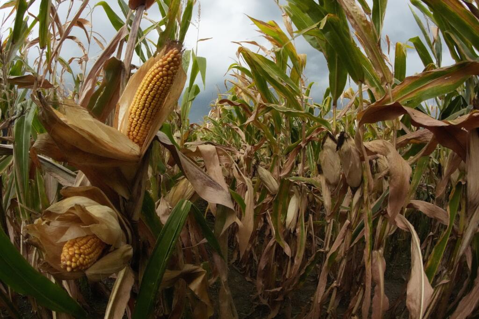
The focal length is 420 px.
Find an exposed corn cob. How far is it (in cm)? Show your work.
Location: (152, 95)
Opposite edges: (131, 139), (175, 47)
Size in pixels = √((175 - 131)² + (139 - 47)²) = 102 px
Physical size ≈ 16.7 cm
Distance from the camera = focal length · physical size / size in pixels = 420 · 16.7 / 102 = 68.8 cm
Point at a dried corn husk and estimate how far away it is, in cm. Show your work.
Location: (102, 138)
Opposite edges: (53, 158), (184, 85)
Size in pixels = √((184 - 53)² + (158 - 85)²) = 150 px
Physical size ≈ 24.2 cm
Distance from the camera = focal length · physical size / size in pixels = 420 · 24.2 / 150 = 67.8 cm
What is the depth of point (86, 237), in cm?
65.1
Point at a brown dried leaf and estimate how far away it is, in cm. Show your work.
Location: (98, 67)
Opposite edges: (79, 103), (123, 25)
Size in pixels = √((123 - 79)² + (103 - 25)²) = 90 px
Physical size ≈ 19.1 cm
Distance from the camera = focal length · physical size / size in pixels = 420 · 19.1 / 90 = 89.1 cm
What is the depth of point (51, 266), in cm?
65.3
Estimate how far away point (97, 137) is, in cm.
65.1
